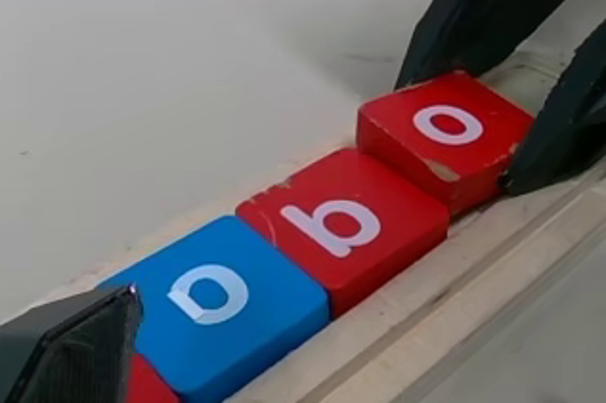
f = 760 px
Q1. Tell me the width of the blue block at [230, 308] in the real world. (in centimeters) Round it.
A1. 3 cm

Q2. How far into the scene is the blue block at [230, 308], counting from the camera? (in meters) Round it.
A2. 0.13 m

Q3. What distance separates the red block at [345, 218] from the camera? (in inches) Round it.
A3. 6 in

